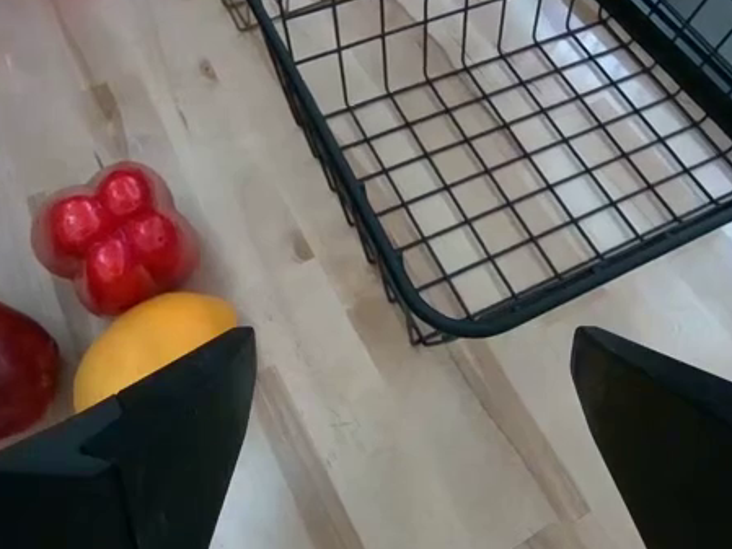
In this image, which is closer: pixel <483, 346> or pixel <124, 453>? Pixel <124, 453>.
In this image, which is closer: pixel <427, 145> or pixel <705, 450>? Pixel <705, 450>.
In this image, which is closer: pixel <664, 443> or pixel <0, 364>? Pixel <664, 443>.
